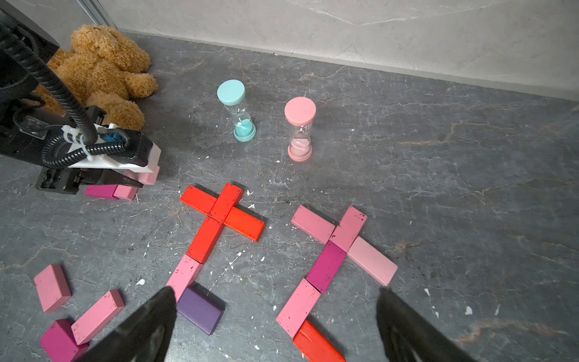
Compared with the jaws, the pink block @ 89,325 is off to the left.
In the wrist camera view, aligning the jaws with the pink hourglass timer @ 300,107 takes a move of 0.03 m to the right and 0.05 m up.
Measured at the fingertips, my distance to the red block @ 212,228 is 0.24 m.
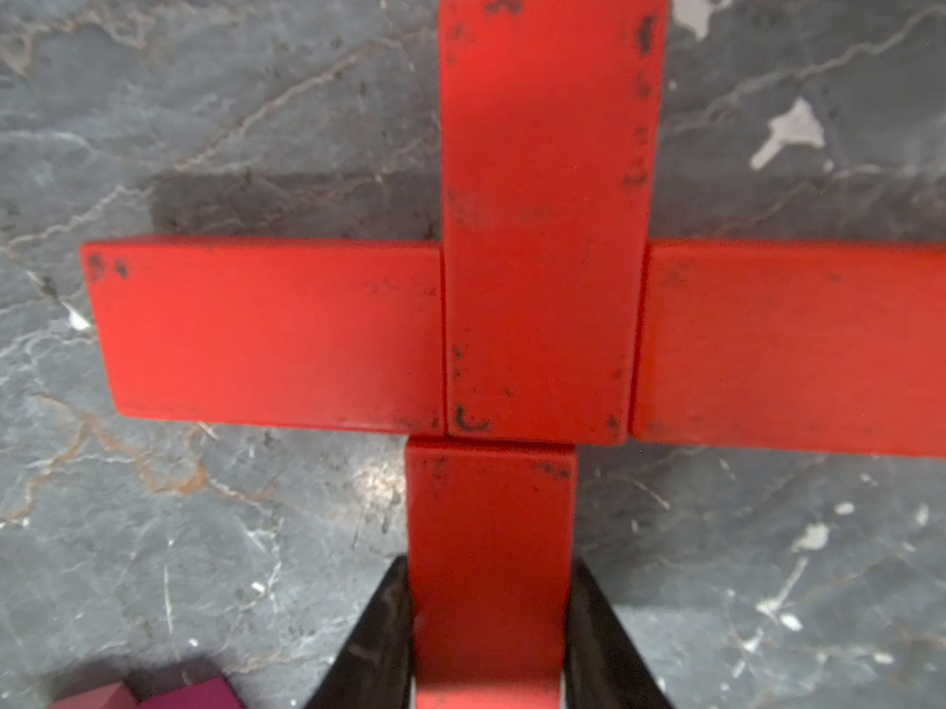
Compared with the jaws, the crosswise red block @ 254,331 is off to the left.
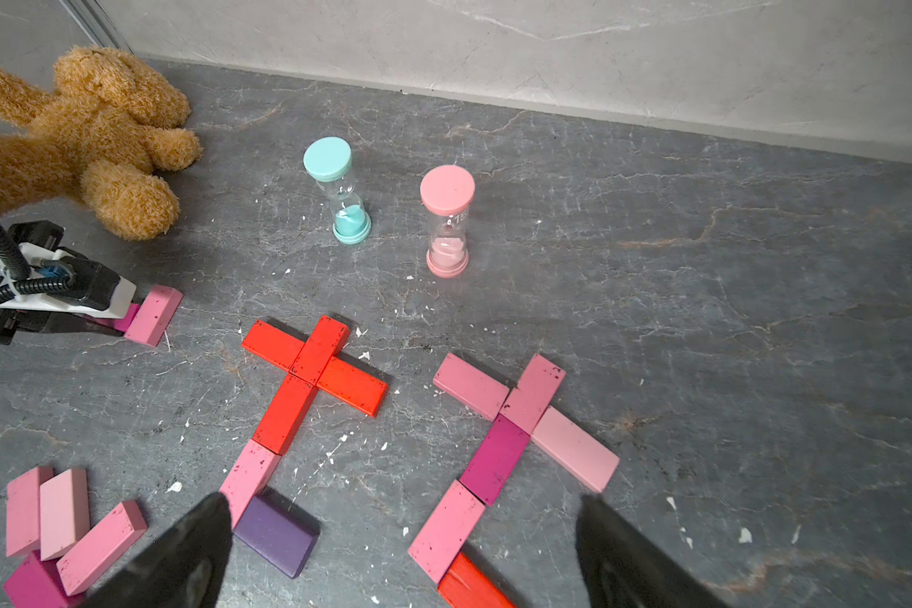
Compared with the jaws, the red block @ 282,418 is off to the left.
